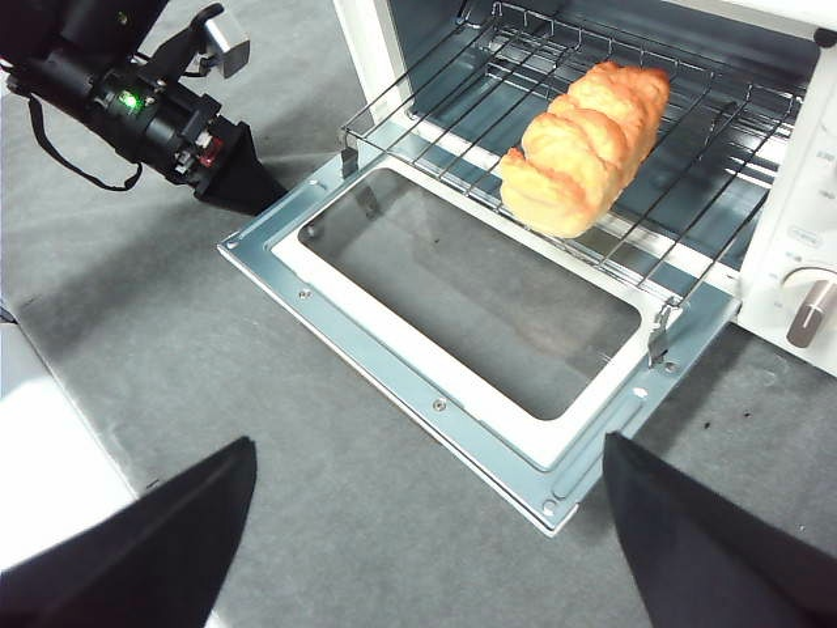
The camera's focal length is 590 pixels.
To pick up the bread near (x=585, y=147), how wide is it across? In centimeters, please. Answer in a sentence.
A grasp on the bread near (x=585, y=147) requires a jaw opening of about 5.9 cm.
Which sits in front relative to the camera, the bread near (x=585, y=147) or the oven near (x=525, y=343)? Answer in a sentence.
In the comparison between the bread near (x=585, y=147) and the oven near (x=525, y=343), the closer to the camera is the bread.
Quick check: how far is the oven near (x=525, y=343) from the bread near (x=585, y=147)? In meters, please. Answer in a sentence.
Going straight from the oven near (x=525, y=343) to the bread near (x=585, y=147) covers 0.131 m.
